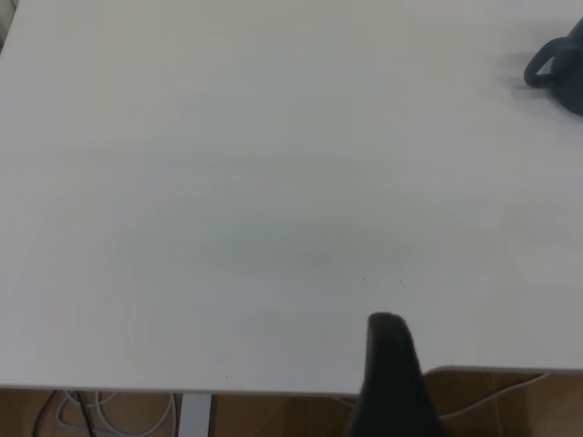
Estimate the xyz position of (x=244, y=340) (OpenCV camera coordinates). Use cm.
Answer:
(-4.3, 9.4, 45.7)

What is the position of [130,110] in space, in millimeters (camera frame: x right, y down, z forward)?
(-166, -114, 557)

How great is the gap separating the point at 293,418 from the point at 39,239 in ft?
2.77

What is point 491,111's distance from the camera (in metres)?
0.56

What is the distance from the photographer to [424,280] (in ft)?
1.58

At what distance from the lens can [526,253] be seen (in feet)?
1.62

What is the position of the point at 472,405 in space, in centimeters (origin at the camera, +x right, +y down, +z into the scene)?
(39.1, 40.5, 126.1)

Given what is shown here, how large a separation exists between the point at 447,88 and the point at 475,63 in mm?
47

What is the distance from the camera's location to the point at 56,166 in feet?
1.73

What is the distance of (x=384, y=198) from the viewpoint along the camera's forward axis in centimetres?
51.7

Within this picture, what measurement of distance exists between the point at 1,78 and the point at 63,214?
0.18m

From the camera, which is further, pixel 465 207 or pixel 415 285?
pixel 465 207

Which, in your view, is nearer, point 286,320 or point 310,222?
point 286,320

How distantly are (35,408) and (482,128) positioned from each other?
1.15 meters

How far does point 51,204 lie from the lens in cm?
51.0

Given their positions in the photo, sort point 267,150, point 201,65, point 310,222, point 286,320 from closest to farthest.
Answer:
point 286,320, point 310,222, point 267,150, point 201,65

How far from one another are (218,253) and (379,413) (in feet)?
1.35

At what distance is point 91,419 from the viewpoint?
4.049ft

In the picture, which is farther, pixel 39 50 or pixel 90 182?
pixel 39 50

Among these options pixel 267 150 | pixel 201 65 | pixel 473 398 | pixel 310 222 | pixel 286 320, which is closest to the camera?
pixel 286 320

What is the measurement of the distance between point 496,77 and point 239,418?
0.91m

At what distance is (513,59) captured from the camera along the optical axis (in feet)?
1.94

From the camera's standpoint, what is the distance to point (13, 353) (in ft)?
1.48
